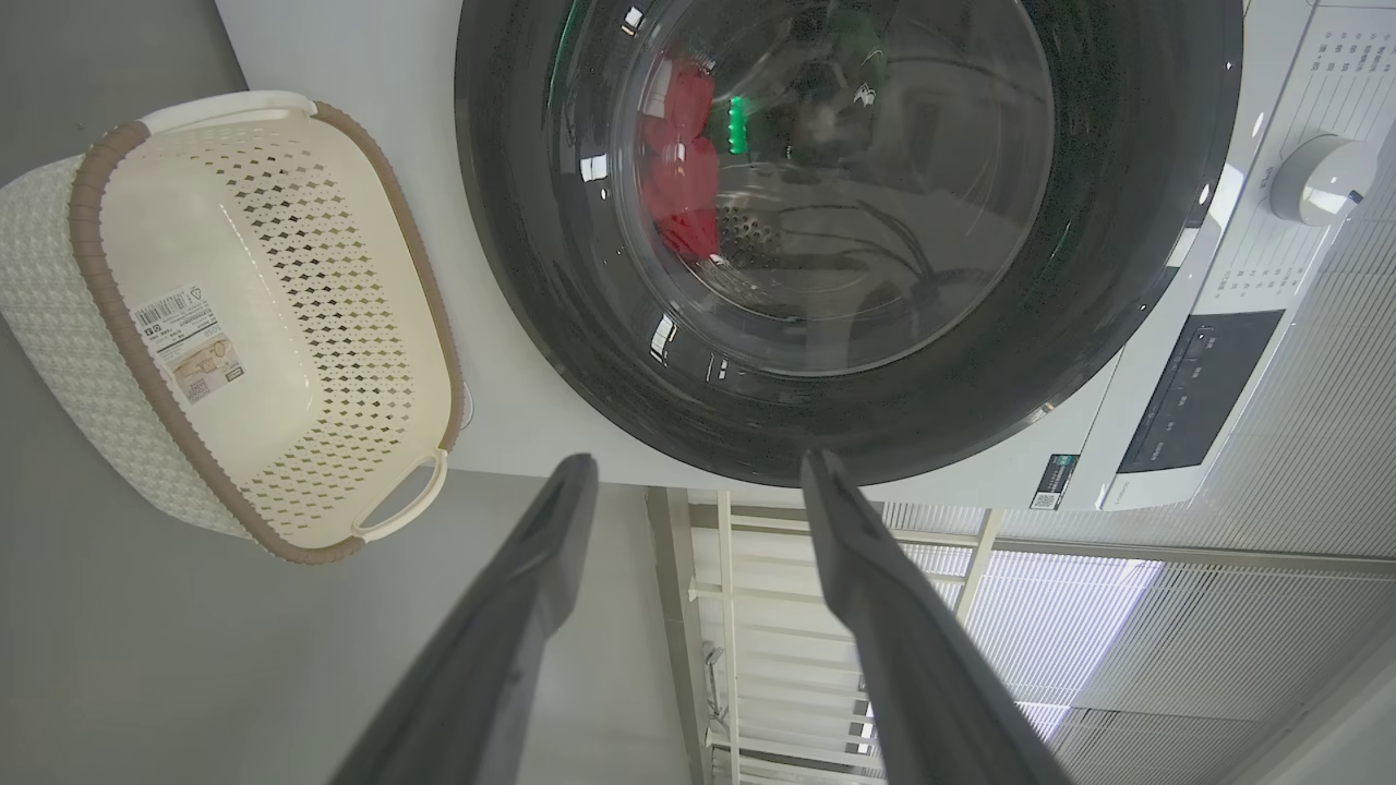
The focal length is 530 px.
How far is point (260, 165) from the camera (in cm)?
40.2
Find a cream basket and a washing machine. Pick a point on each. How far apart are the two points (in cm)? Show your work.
Cream basket: at (220, 298), depth ≈ 42.3 cm
Washing machine: at (918, 236), depth ≈ 39.3 cm
Difference in the image plane ≈ 56.3 cm
Depth difference = 42.3 - 39.3 = 3.0 cm
Distance = sqrt(difference in the image plane^2 + depth difference^2) = sqrt(56.3^2 + 3.0^2) = 56.4 cm
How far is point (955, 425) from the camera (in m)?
0.410
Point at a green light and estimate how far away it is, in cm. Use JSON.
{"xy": [738, 101], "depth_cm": 43.0}
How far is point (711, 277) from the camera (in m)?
0.482
